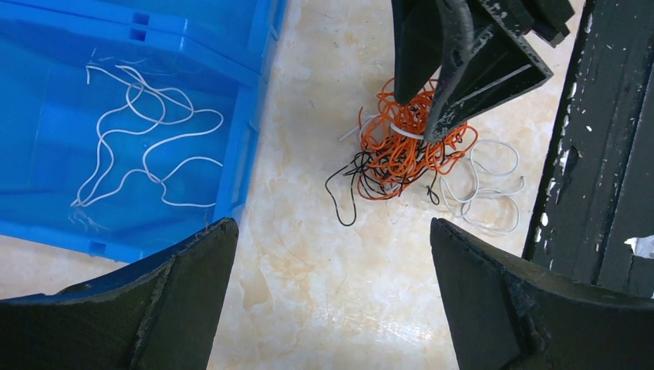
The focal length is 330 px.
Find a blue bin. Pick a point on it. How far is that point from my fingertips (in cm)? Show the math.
Where the fingertips would meet: at (332, 228), depth ≈ 14.9 cm
Blue bin: at (121, 229), depth ≈ 24.9 cm
Ahead = object depth - fingertip depth = 24.9 - 14.9 = 10.0 cm
Right of the fingertips ≈ -15.9 cm
Down from the fingertips ≈ 1.4 cm
Distance = √(ahead² + right² + down²) = √(10.0² + (-15.9)² + 1.4²) = 18.8 cm
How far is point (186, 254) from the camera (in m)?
0.10
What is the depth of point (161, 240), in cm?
24.1
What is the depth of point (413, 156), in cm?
26.8
